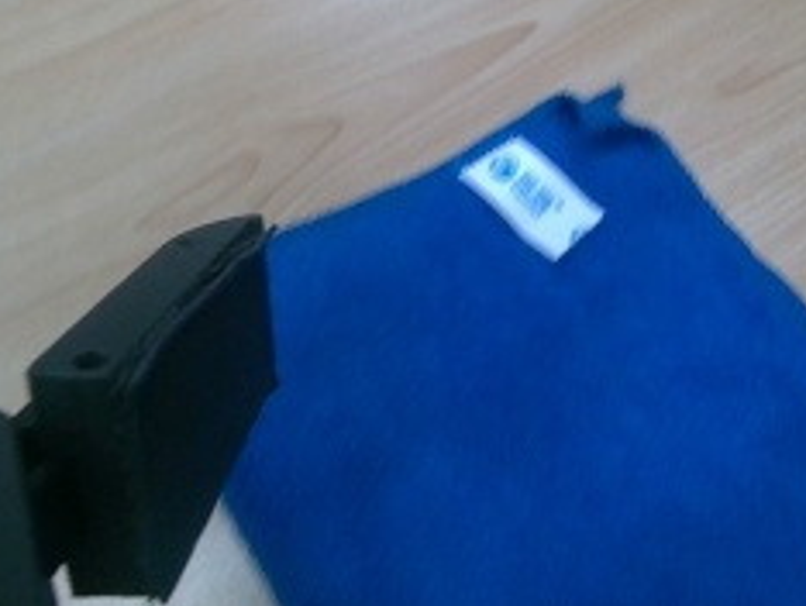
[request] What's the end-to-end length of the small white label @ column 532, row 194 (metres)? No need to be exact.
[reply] Probably 0.03 m.
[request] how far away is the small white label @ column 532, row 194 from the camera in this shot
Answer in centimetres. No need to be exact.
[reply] That's 20 cm.
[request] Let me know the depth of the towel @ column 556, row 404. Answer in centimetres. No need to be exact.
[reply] Around 18 cm.
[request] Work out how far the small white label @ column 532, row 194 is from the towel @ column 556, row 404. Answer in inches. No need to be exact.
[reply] I get 2 in.
